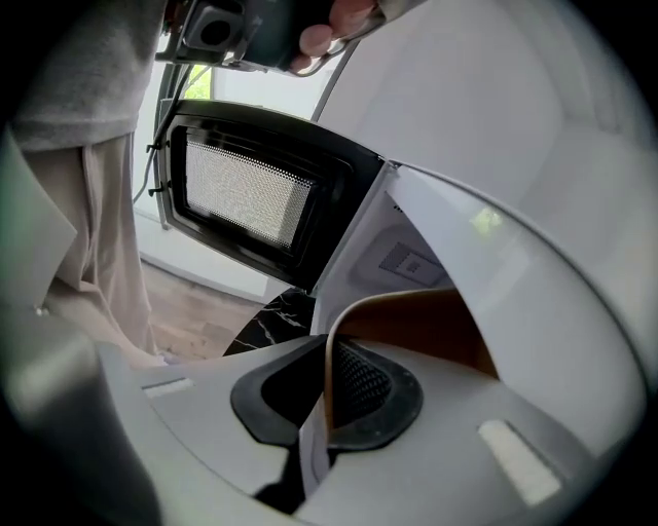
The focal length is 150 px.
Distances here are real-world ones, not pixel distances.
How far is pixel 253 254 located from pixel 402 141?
529 mm

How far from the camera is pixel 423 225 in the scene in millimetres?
84

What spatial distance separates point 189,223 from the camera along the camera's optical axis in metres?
0.204

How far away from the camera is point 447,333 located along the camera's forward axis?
0.121 m

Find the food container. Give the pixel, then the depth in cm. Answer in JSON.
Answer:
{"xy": [411, 323], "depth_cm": 12.1}

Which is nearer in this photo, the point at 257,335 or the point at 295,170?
the point at 295,170

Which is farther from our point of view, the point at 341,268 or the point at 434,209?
the point at 341,268

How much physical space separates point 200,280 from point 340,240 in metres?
1.009

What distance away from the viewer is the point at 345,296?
0.241m

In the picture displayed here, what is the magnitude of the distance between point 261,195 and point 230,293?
2.956 ft

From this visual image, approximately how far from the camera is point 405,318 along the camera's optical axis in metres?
0.120

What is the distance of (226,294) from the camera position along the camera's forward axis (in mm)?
835

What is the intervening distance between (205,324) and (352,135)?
107.9 cm

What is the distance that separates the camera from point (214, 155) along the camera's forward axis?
144 mm

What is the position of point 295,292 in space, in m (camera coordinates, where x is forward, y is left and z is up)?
(0.273, 0.063, -0.061)

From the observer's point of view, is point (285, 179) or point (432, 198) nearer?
point (432, 198)

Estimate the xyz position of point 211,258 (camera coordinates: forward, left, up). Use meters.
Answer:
(0.848, 0.762, 0.000)

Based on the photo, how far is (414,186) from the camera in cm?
9.9
